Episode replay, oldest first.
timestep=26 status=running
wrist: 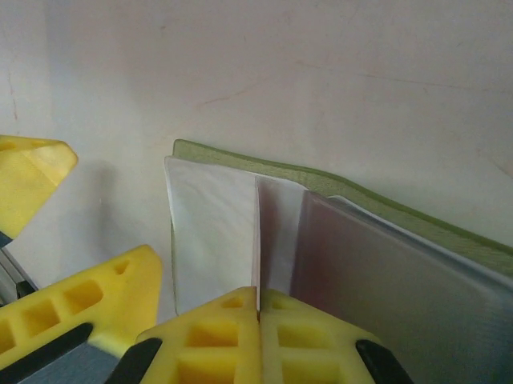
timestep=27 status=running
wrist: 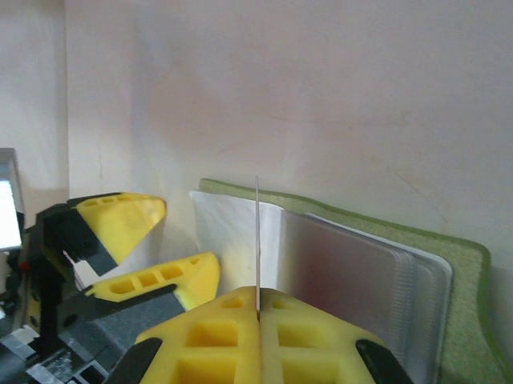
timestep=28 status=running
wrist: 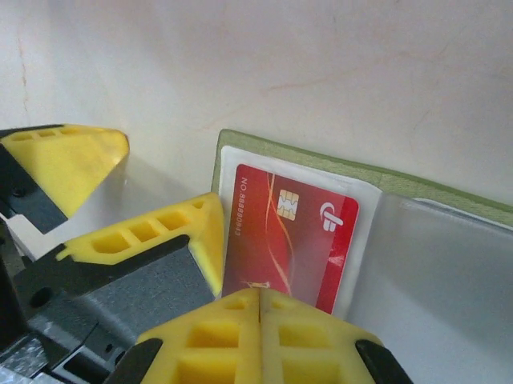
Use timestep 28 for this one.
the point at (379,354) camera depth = 5.9 cm.
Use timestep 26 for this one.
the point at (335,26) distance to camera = 10.1 cm.
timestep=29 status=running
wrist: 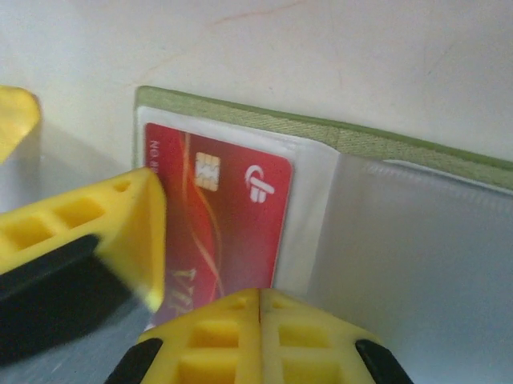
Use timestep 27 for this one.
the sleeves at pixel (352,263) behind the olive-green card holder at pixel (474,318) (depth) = 2.9 cm.
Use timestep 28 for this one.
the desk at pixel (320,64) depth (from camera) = 11.5 cm.
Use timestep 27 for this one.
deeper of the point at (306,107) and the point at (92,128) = The point at (92,128).
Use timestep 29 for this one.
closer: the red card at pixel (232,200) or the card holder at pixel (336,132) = The card holder.
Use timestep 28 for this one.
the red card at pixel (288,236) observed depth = 13.6 cm.
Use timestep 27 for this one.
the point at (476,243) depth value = 9.3 cm.
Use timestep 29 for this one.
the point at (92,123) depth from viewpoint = 13.3 cm.
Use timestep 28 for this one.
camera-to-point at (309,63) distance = 11.8 cm.
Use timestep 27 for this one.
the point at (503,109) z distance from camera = 8.6 cm.
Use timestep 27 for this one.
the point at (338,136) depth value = 12.7 cm.
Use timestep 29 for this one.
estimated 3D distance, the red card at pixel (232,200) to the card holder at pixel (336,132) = 4.1 cm.
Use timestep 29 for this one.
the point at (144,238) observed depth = 8.5 cm.
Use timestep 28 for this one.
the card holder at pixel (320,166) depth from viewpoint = 12.3 cm.
